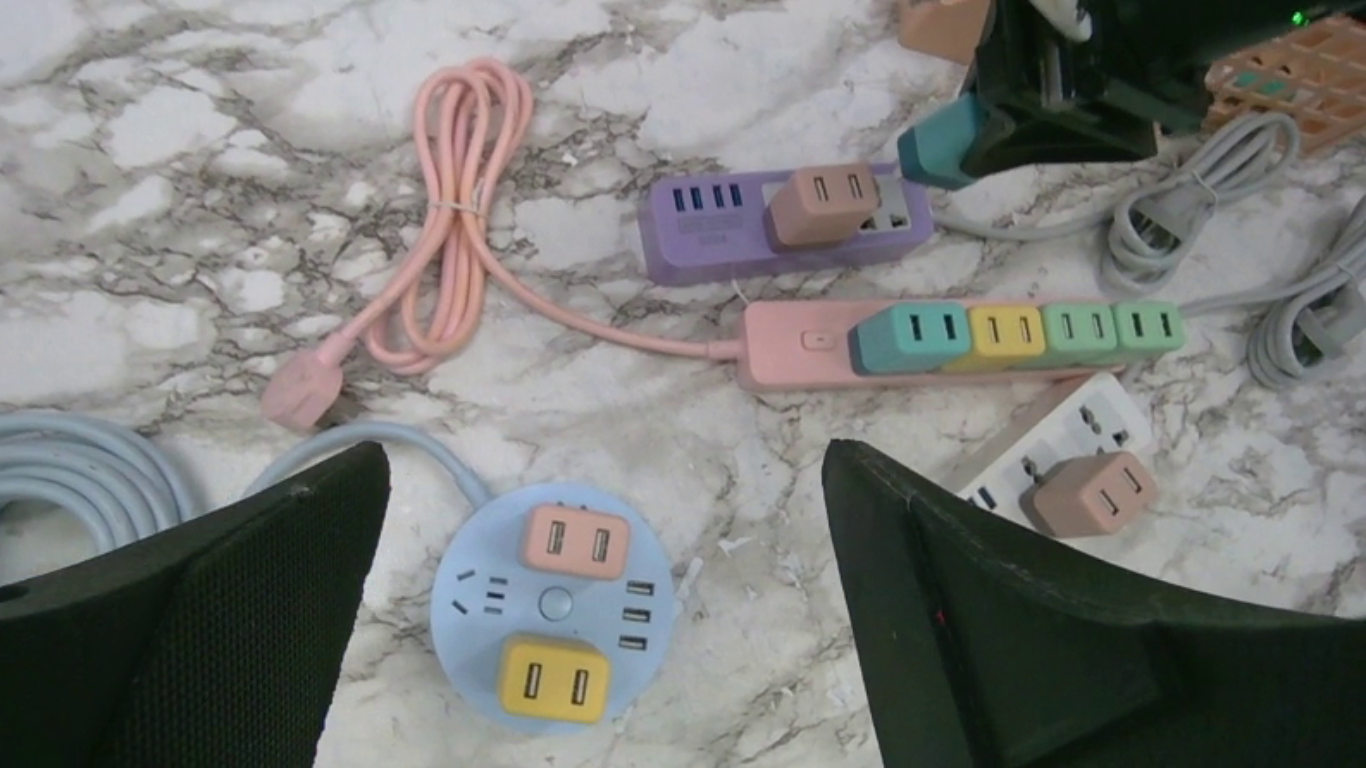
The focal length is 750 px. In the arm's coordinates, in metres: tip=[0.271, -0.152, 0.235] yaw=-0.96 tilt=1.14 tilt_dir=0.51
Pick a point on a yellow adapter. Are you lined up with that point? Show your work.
Yellow adapter: pixel (552, 668)
Spot straight below the gripper: (542, 506)
Gap right in the picture ≈ 0.006 m
Gap up in the picture ≈ -0.060 m
Picture right, in the arm's axes = (cos(yaw), sin(yaw)) = (cos(-0.96), sin(-0.96)) = (0.574, -0.819)
Picture up, in the arm's axes = (-sin(yaw), cos(yaw)) = (0.819, 0.574)
Move = gap right × picture right + gap up × picture up = 0.006 × (0.574, -0.819) + (-0.060) × (0.819, 0.574) = (-0.046, -0.039) m
Target = tip + move = (0.271, -0.152) + (-0.046, -0.039) = (0.225, -0.191) m
Distance to move = √((-0.046)² + (-0.039)²) = 0.060 m
Lined up (within 0.02 m)? 0.060 ≥ 0.02, so no
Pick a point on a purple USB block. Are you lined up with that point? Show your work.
Purple USB block: pixel (703, 216)
Spot straight below the gripper: (542, 506)
Gap right in the picture ≈ 0.083 m
Gap up in the picture ≈ 0.151 m
Picture right, in the arm's axes = (cos(yaw), sin(yaw)) = (cos(-0.96), sin(-0.96)) = (0.574, -0.819)
Picture up, in the arm's axes = (-sin(yaw), cos(yaw)) = (0.819, 0.574)
Move = gap right × picture right + gap up × picture up = 0.083 × (0.574, -0.819) + 0.151 × (0.819, 0.574) = (0.171, 0.019) m
Target = tip + move = (0.271, -0.152) + (0.171, 0.019) = (0.442, -0.133) m
Distance to move = √(0.171² + 0.019²) = 0.172 m
Lined up (within 0.02 m)? 0.172 ≥ 0.02, so no
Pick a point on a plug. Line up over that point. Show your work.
Plug: pixel (825, 200)
Spot straight below the gripper: (542, 506)
Gap right in the picture ≈ 0.128 m
Gap up in the picture ≈ 0.141 m
Picture right, in the arm's axes = (cos(yaw), sin(yaw)) = (cos(-0.96), sin(-0.96)) = (0.574, -0.819)
Picture up, in the arm's axes = (-sin(yaw), cos(yaw)) = (0.819, 0.574)
Move = gap right × picture right + gap up × picture up = 0.128 × (0.574, -0.819) + 0.141 × (0.819, 0.574) = (0.189, -0.024) m
Target = tip + move = (0.271, -0.152) + (0.189, -0.024) = (0.460, -0.176) m
Distance to move = √(0.189² + (-0.024)²) = 0.191 m
Lined up already (within 0.02 m)? 0.191 ≥ 0.02, so no
